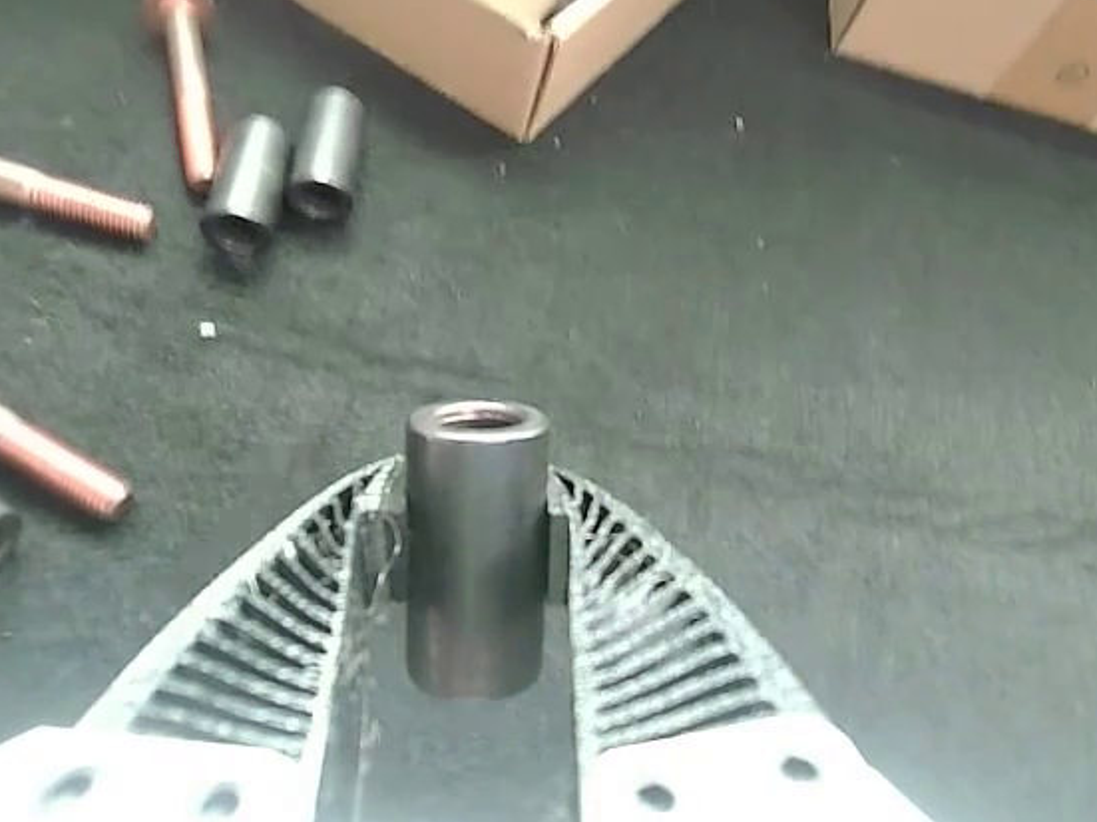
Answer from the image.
The real-world length of the dark sleeve comes to approximately 0.039 meters.
Side to side, the width of the dark sleeve is about 0.019 meters.
